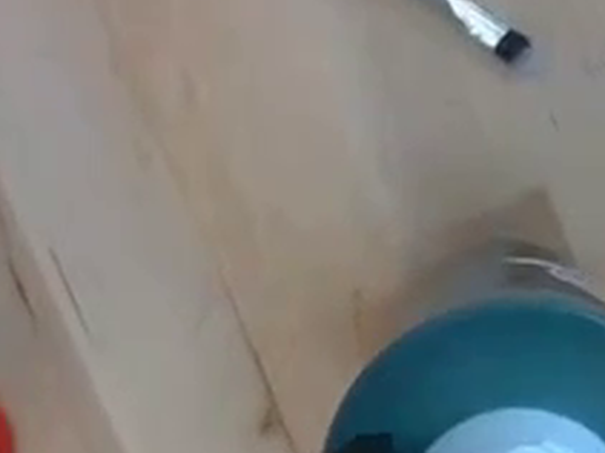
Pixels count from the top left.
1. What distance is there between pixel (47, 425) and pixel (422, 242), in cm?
11.7 centimetres
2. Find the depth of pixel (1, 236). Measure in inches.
10.7 inches
